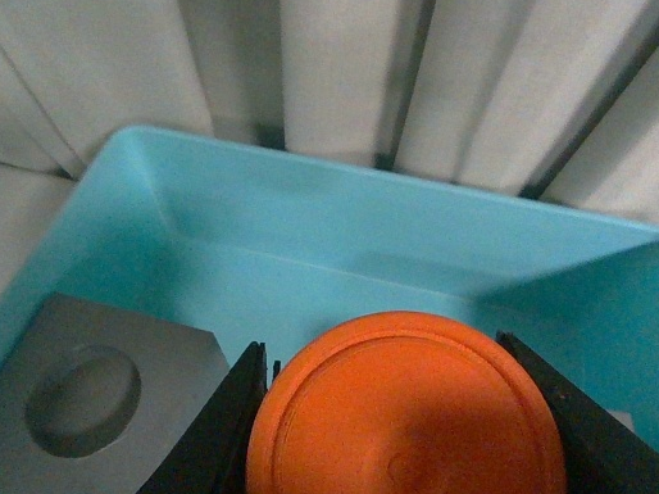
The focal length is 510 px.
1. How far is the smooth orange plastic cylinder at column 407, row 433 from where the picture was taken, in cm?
Depth: 7.8 centimetres.
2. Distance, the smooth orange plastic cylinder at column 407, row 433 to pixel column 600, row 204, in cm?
Close to 23.9 centimetres.
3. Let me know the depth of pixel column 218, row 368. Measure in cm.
Around 26.4 centimetres.
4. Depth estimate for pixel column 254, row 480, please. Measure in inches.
Estimated at 2.8 inches.
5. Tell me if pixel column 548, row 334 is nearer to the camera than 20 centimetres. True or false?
False
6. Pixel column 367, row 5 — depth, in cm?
21.1 centimetres, roughly.
